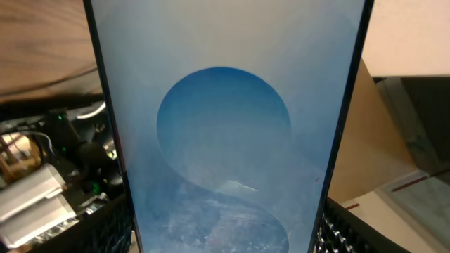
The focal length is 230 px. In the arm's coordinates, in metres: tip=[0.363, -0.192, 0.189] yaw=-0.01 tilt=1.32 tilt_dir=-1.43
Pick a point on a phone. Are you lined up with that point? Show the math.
Phone: pixel (227, 72)
Going straight down, the gripper lands at: (224, 207)
Offset right in the picture ≈ 0.028 m
Offset up in the picture ≈ 0.018 m
Picture right, in the arm's axes = (cos(yaw), sin(yaw)) = (cos(-0.01), sin(-0.01)) = (1.000, -0.010)
Picture up, in the arm's axes = (-sin(yaw), cos(yaw)) = (0.010, 1.000)
Move = offset right × picture right + offset up × picture up = 0.028 × (1.000, -0.010) + 0.018 × (0.010, 1.000) = (0.028, 0.018) m
Goal = tip + move = (0.363, -0.192) + (0.028, 0.018) = (0.391, -0.174) m
Distance to move = √(0.028² + 0.018²) = 0.033 m
Lined up (within 0.02 m)? 0.033 ≥ 0.02, so no
